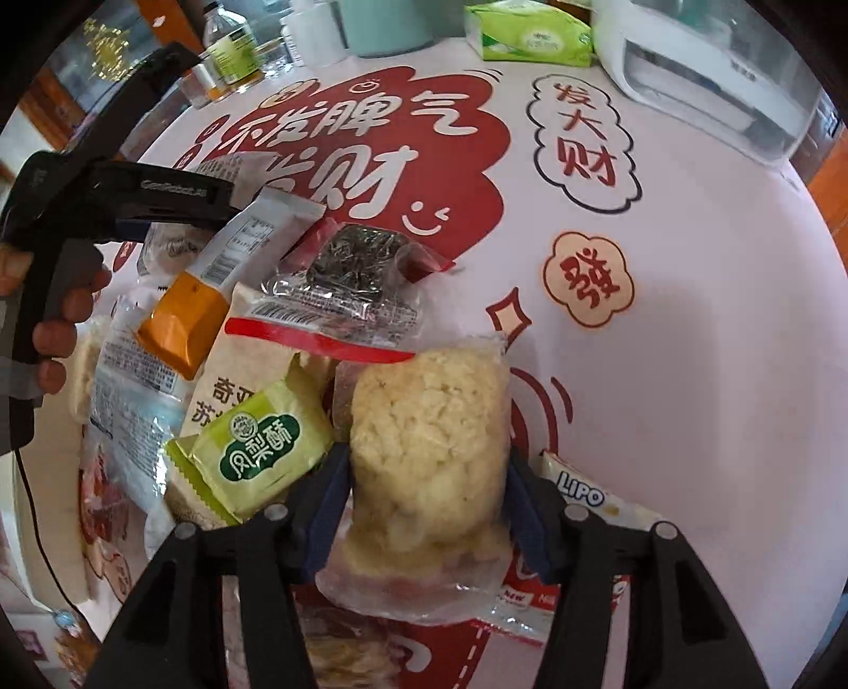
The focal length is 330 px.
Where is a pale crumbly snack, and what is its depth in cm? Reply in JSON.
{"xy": [431, 417], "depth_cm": 10.1}
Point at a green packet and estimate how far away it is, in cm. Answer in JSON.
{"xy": [254, 450], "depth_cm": 11.0}
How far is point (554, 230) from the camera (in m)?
0.15
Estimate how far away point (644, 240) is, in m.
0.15
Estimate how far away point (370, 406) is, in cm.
10.8
